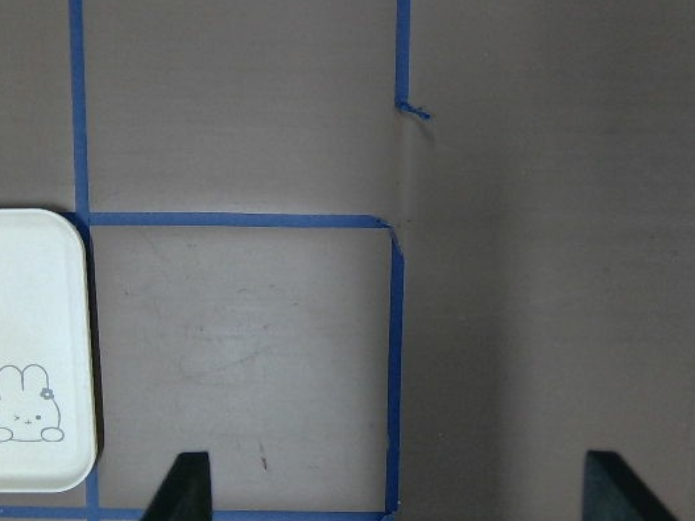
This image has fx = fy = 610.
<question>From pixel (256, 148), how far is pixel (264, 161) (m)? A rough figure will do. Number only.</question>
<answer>0.01</answer>
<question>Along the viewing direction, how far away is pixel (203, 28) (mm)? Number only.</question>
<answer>446</answer>
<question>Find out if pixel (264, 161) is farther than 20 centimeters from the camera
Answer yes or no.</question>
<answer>yes</answer>
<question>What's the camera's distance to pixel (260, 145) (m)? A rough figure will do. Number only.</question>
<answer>0.46</answer>
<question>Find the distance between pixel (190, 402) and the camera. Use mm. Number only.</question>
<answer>486</answer>
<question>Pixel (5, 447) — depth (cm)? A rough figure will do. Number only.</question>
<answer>49</answer>
